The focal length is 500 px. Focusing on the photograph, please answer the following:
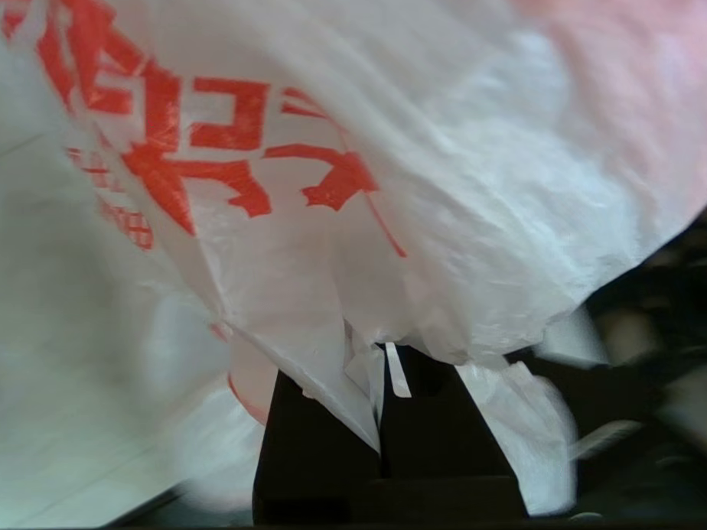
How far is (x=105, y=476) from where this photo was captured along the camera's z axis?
2.997ft

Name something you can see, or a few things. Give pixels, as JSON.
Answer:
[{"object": "new bag", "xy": [346, 180]}]

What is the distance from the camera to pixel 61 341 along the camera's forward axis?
0.754 metres

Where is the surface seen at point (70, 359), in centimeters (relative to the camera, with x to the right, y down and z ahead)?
(-47.3, 15.7, 77.4)

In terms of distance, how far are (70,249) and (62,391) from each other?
270mm

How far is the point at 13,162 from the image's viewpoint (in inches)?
24.18

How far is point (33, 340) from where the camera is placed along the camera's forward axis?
73.4cm

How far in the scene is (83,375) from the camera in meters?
0.799

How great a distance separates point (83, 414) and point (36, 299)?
249 mm

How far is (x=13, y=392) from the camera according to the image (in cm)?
75.7

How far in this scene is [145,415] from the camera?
888mm

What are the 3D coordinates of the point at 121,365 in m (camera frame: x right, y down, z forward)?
(-0.406, 0.177, 0.822)

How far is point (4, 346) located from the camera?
71.7cm
